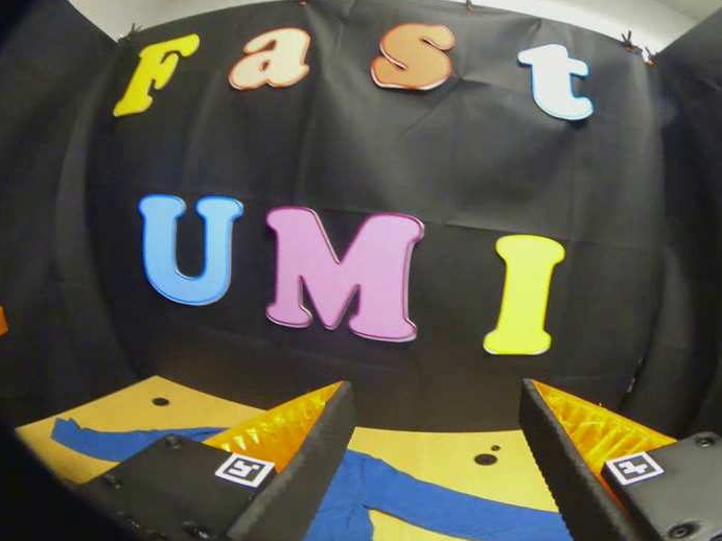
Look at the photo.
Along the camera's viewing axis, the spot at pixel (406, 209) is 0.698 m out.
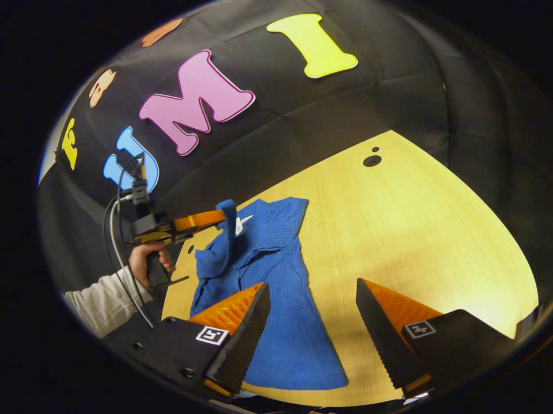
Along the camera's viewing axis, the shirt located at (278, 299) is 0.318 m out.
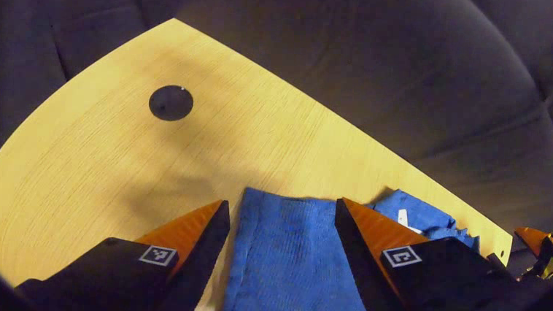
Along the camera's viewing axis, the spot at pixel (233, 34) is 0.310 m out.
